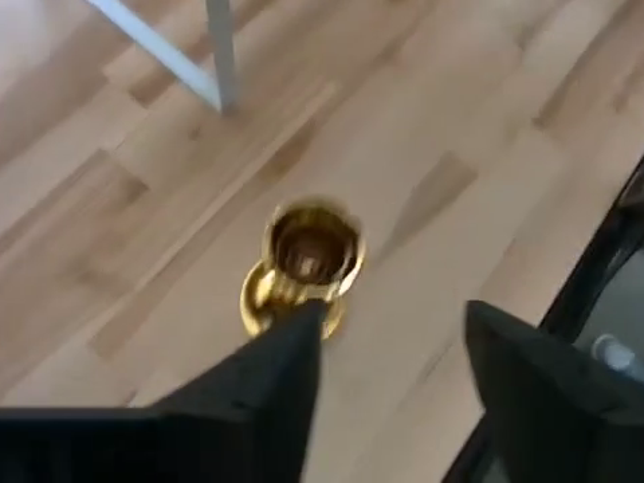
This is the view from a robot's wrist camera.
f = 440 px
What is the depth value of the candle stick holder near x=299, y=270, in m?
0.289 meters
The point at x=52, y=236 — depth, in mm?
286 millimeters
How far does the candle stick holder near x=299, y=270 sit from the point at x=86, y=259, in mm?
135 millimeters
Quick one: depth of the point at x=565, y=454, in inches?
2.3 inches
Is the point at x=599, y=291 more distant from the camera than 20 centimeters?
Yes
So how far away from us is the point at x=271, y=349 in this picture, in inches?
3.0 inches
